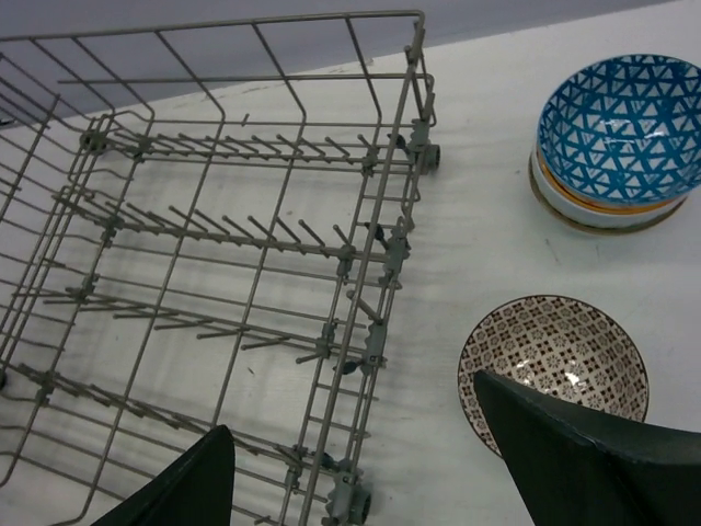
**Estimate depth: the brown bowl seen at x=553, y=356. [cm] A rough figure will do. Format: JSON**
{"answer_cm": 28}

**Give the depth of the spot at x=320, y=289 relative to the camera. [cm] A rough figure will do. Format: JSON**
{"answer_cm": 39}

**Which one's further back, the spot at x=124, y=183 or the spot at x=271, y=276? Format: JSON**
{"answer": "spot at x=124, y=183"}

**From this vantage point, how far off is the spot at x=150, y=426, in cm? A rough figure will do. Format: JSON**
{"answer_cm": 38}

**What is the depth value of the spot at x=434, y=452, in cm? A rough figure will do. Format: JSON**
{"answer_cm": 33}

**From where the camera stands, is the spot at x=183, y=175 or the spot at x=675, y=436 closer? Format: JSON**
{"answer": "spot at x=675, y=436"}

